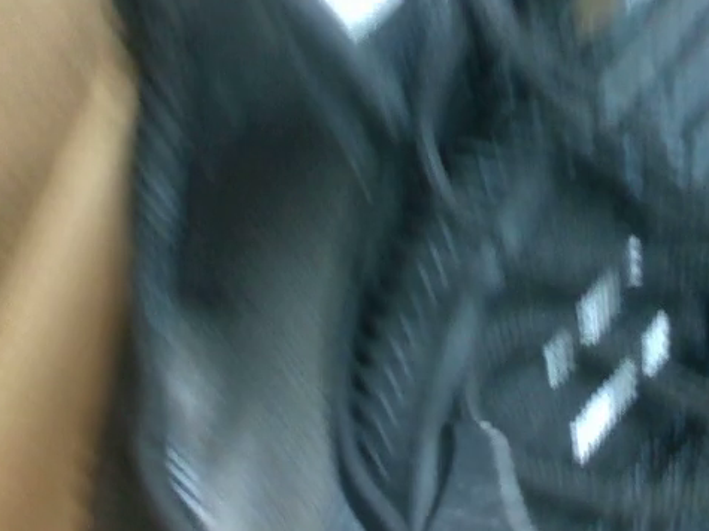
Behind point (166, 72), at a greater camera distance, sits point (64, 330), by 3in.
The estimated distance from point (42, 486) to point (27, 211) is 3in.
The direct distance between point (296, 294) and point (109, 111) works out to 4in.
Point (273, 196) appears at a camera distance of 7in.
